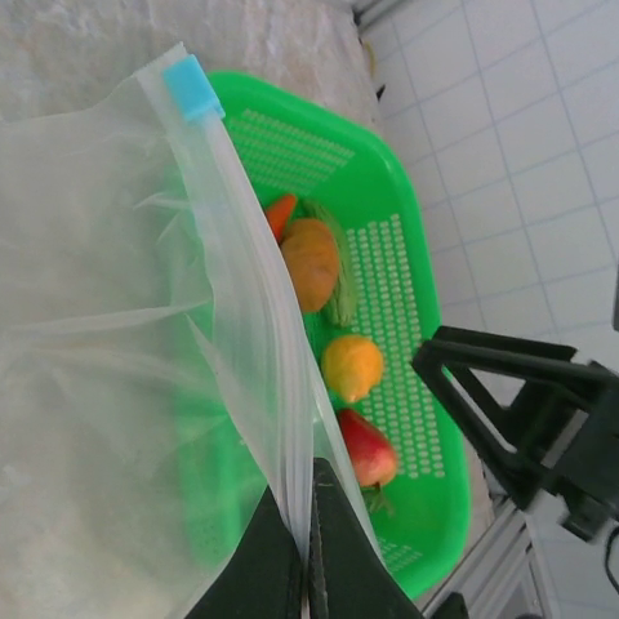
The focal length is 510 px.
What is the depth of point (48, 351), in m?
0.312
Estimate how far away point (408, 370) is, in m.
0.467
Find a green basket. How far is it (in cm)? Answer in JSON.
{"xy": [299, 148], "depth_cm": 42.6}
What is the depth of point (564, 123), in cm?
60.7
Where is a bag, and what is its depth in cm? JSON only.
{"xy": [89, 302], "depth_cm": 33.5}
